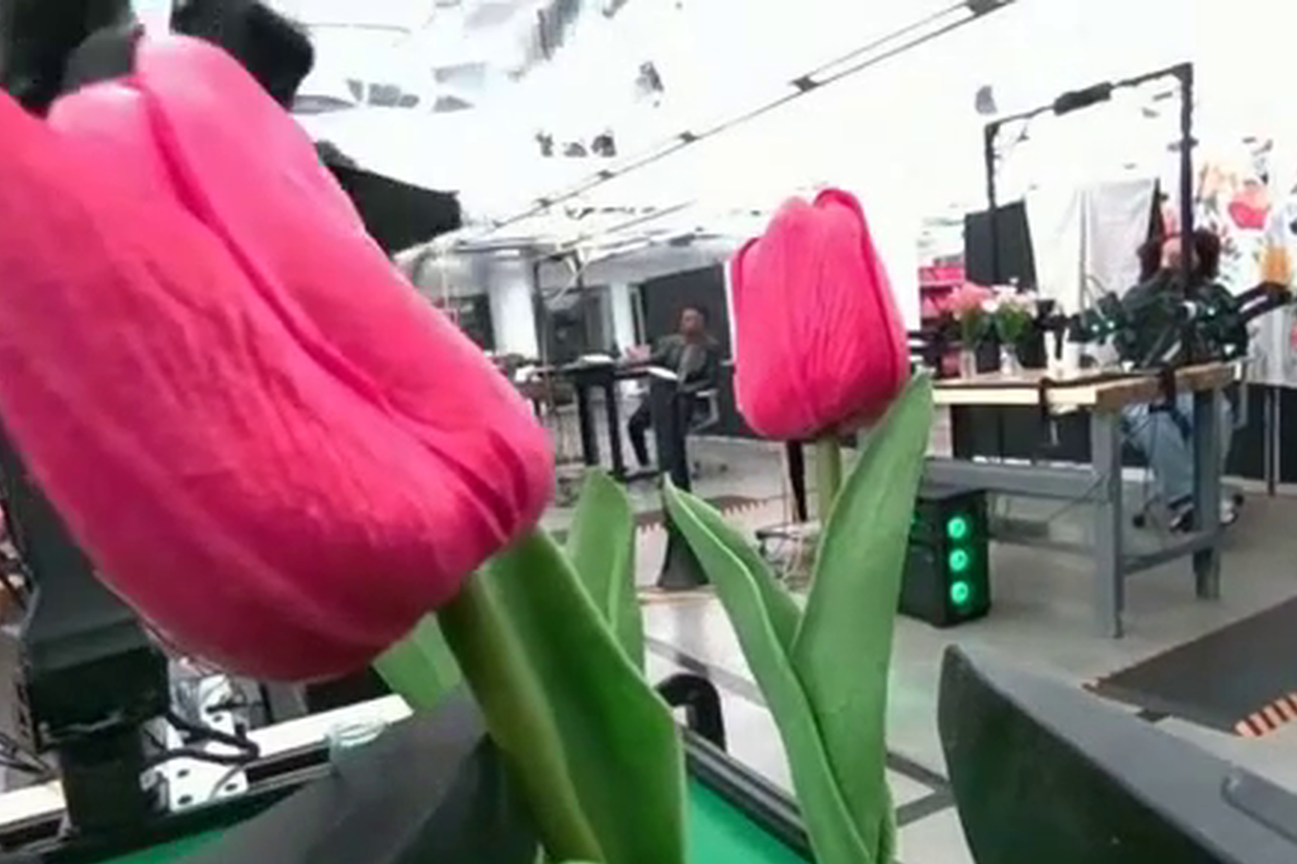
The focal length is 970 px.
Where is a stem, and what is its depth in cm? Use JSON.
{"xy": [494, 669], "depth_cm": 9.0}
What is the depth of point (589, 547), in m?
0.144
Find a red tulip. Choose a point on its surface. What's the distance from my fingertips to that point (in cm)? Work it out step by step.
Where the fingertips would meet: at (738, 692), depth ≈ 10.9 cm
Red tulip: at (283, 446), depth ≈ 7.3 cm
Ahead = object depth − fingertip depth = 7.3 − 10.9 = -3.6 cm
Right of the fingertips ≈ -3.8 cm
Down from the fingertips ≈ -2.5 cm
Distance = √(ahead² + right² + down²) = √((-3.6)² + (-3.8)² + (-2.5)²) = 5.8 cm
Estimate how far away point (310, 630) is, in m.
0.075
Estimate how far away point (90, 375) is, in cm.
6.9
